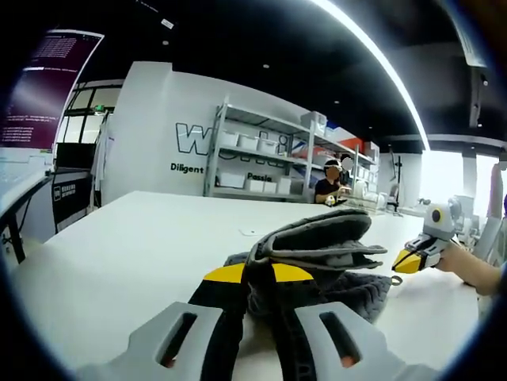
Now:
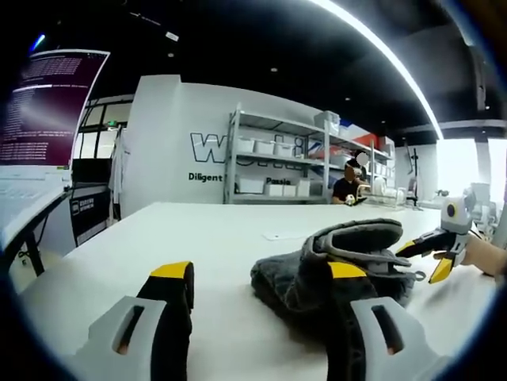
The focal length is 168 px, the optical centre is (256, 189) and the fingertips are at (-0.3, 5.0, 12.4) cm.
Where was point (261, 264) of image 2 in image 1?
[232, 260]
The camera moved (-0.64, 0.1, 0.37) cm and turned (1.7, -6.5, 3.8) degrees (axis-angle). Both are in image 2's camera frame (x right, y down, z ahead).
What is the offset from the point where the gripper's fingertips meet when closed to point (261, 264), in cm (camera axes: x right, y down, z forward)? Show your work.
Same point in image 1: (232, 260)
Lens distortion: small
With the camera's turn undone = (232, 260) rotated by (-1.7, 6.5, -3.8) degrees = (256, 266)
Parallax in x = 256 - 261 = -5 px, too small to triangulate
Depth by eye ≈ 20.1 cm
Right of the camera ≈ 0.7 cm
Down from the camera ≈ 9.6 cm
Offset = (right, down, depth) - fingertips = (0.7, 9.6, 20.1) - (-0.3, 5.0, 12.4) = (1.0, 4.6, 7.7) cm
Would closing now pinch that exact spot? no
